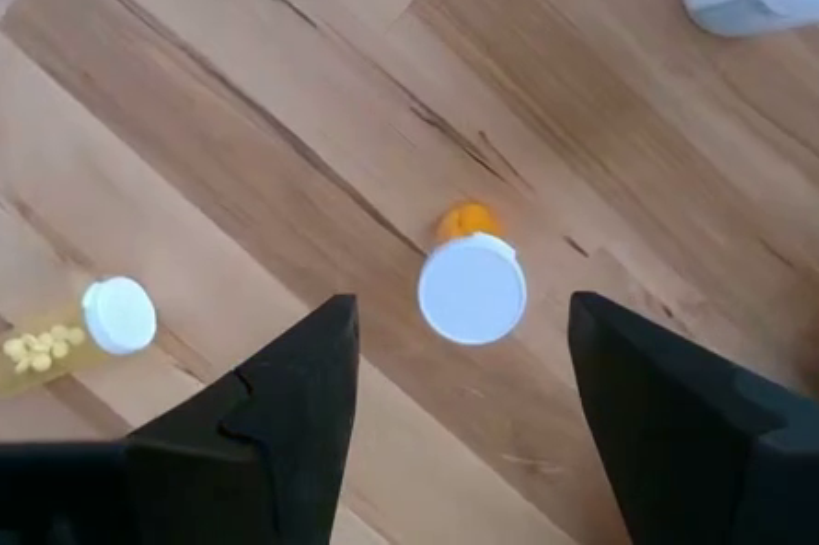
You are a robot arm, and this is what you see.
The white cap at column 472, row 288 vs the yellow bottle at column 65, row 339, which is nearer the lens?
the white cap

